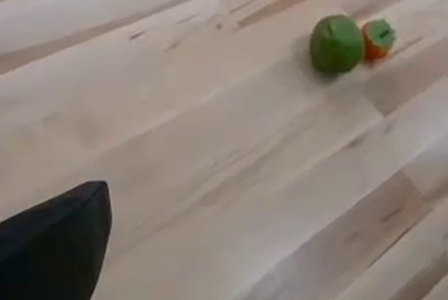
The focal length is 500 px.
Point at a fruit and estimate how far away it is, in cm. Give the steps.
Pixel: (336, 37)
Endpoints: (336, 16), (336, 73)
Span in pixels = 73 − 16 = 57 px
True span ≈ 4.9 cm
Depth = focal length × true span / span in pixels = 500 × 4.9 / 57 = 43.0 cm
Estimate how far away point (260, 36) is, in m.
0.444
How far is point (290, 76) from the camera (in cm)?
43.6
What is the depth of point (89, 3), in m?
0.405
